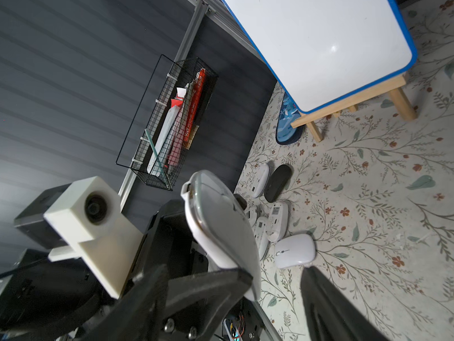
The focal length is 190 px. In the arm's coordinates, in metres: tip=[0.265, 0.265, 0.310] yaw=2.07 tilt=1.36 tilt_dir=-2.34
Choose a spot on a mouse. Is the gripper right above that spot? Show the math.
Mouse: pixel (294, 249)
Spot straight below the gripper: (450, 323)
Gap right in the image ≈ -0.189 m
Gap up in the image ≈ 0.133 m
Image right, in the arm's axes = (cos(yaw), sin(yaw)) = (cos(2.07), sin(2.07)) = (-0.479, 0.878)
Image up, in the arm's axes = (-sin(yaw), cos(yaw)) = (-0.878, -0.479)
Move = gap right × image right + gap up × image up = -0.189 × (-0.479, 0.878) + 0.133 × (-0.878, -0.479) = (-0.026, -0.230) m
Target = tip + move = (0.265, 0.265) + (-0.026, -0.230) = (0.239, 0.035) m
Distance to move = √((-0.026)² + (-0.230)²) = 0.231 m
Lined up (within 0.02 m)? 0.231 ≥ 0.02, so no
